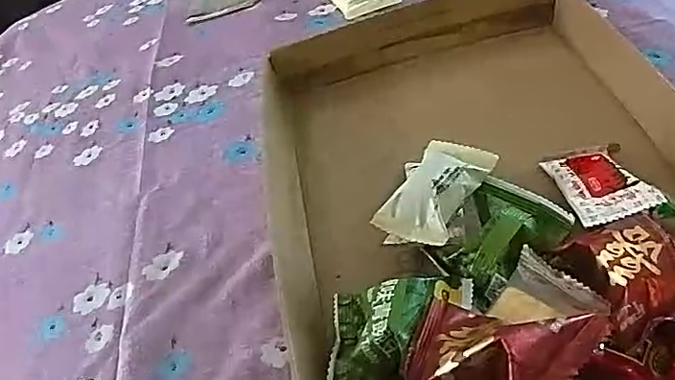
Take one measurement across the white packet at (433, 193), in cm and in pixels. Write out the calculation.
Real size: about 2.8 cm
Edge pixels: (405, 177), (460, 209)
Size in pixels = sqrt((460 - 405)^2 + (209 - 177)^2) = 64 px
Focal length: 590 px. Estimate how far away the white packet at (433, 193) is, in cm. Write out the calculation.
Distance from the camera = focal length * real size / size in pixels = 590 * 2.8 / 64 = 25.8 cm
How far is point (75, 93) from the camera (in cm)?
50.3
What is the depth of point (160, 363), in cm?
27.6
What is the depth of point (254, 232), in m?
0.33
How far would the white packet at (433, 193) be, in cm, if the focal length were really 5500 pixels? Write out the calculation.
Distance from the camera = focal length * real size / size in pixels = 5500 * 2.8 / 64 = 240.6 cm
